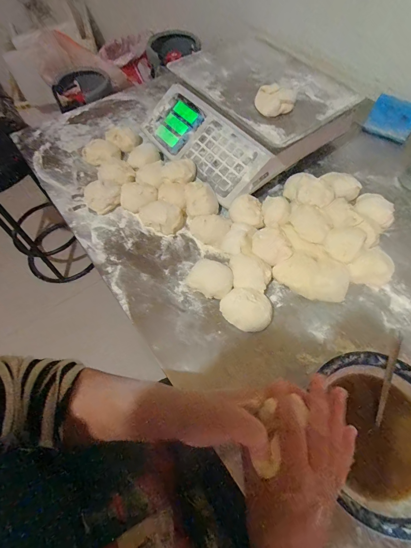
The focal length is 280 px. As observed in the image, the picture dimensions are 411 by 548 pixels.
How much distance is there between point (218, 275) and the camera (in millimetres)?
447

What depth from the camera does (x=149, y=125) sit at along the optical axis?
611 millimetres

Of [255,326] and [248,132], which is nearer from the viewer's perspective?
[255,326]

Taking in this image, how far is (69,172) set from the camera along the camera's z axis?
0.592 metres

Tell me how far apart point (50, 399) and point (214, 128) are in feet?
1.710

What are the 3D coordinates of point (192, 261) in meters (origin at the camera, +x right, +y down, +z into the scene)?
(-0.022, -0.022, 0.487)

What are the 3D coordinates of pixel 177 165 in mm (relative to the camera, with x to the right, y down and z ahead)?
(-52, -203, 521)

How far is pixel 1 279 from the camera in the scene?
1.234m

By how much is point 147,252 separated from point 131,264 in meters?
0.035

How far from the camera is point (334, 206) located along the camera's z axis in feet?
1.606

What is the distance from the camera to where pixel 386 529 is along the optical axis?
0.270 m

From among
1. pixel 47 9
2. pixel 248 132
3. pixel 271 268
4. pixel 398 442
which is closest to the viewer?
pixel 398 442

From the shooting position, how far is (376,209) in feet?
1.689

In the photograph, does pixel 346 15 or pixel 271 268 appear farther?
pixel 346 15

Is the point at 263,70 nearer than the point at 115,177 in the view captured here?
No

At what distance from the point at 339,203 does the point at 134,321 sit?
1.333 feet

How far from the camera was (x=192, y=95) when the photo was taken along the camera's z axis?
1.902 ft

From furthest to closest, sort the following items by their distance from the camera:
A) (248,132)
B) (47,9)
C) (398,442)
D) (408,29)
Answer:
(47,9) → (408,29) → (248,132) → (398,442)

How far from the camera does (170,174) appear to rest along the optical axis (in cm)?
52.8

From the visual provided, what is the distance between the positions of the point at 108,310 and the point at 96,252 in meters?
1.014

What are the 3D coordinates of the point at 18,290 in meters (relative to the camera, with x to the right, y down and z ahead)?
(-0.851, 0.073, 1.265)

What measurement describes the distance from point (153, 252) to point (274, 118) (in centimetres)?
33.6

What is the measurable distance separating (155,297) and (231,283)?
0.125 metres
